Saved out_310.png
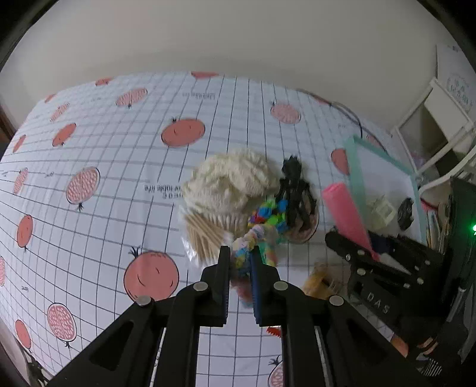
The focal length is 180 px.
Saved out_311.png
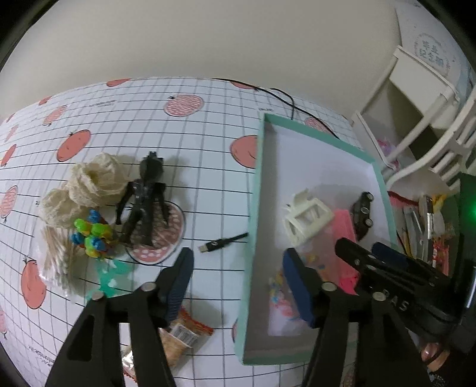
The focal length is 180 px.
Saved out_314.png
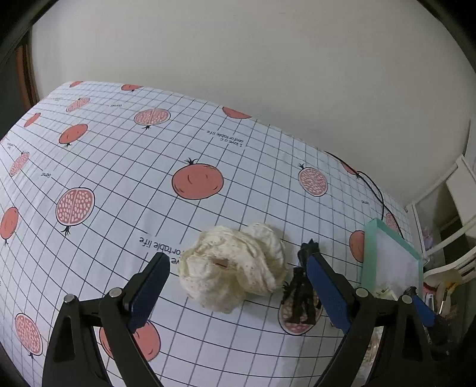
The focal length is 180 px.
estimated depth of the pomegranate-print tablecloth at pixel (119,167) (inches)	8.7
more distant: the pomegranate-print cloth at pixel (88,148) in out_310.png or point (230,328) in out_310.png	pomegranate-print cloth at pixel (88,148) in out_310.png
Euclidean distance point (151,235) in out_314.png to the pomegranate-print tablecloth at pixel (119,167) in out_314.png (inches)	4.7
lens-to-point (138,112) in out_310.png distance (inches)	10.7
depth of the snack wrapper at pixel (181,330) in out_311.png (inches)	4.5
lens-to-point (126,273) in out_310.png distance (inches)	6.9
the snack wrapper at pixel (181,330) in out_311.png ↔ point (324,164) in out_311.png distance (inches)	10.8
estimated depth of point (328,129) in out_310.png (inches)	12.7
